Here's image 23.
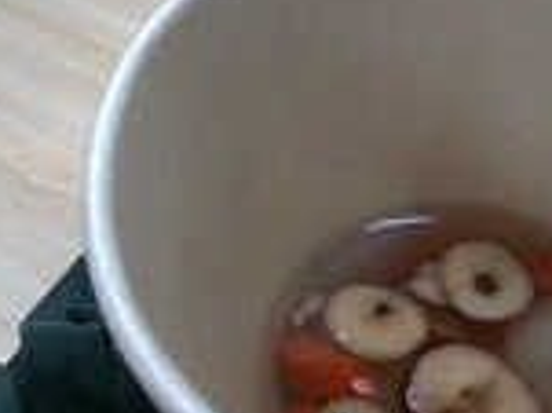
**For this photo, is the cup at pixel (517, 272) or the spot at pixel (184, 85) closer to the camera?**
The spot at pixel (184, 85).

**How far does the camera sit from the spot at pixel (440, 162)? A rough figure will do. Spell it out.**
Thirteen centimetres.

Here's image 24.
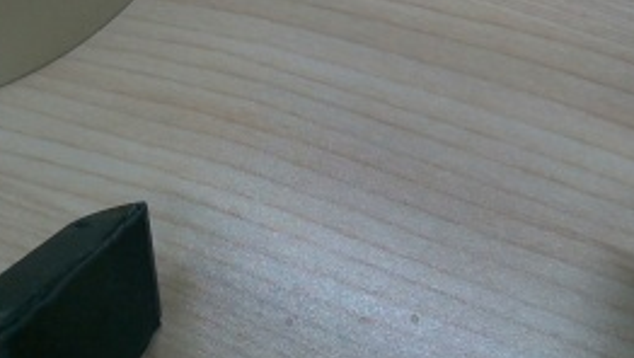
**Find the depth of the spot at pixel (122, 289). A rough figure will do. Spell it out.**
Eight centimetres.

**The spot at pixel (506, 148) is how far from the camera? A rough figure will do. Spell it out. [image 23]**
Thirteen centimetres.

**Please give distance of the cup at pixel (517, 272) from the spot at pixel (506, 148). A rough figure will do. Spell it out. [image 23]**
Two centimetres.

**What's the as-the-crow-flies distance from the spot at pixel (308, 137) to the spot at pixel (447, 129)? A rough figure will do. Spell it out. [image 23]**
Three centimetres.

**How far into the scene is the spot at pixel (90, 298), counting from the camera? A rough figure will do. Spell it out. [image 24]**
Seven centimetres.

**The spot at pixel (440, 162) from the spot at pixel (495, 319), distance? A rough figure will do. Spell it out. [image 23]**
Three centimetres.

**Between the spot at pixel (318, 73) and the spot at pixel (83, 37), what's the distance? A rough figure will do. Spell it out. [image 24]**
Six centimetres.

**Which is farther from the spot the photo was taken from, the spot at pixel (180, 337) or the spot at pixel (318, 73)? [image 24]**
The spot at pixel (318, 73).

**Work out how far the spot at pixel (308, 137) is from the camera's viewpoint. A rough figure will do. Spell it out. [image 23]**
Twelve centimetres.

